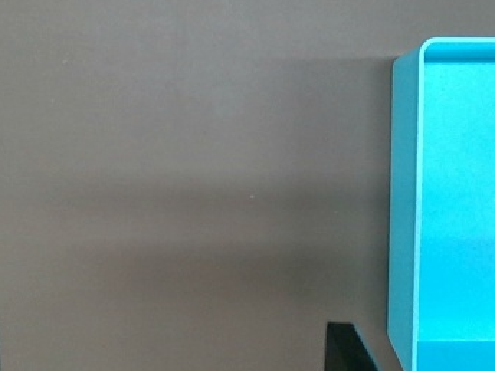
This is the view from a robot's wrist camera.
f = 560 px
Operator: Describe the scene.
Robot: A plain grey-brown surface with soft shadows fills most of the view. A bright blue bin with rounded corners is cut off by the right edge, and its visible part looks empty. A dark tip, probably part of the gripper, pokes in at the bottom.
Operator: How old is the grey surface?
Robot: The photo doesn't show how old the surface is.
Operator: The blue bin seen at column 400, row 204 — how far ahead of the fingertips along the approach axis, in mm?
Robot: 362
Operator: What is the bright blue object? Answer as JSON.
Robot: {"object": "bin"}
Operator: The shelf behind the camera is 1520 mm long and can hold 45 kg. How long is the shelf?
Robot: 1520 mm
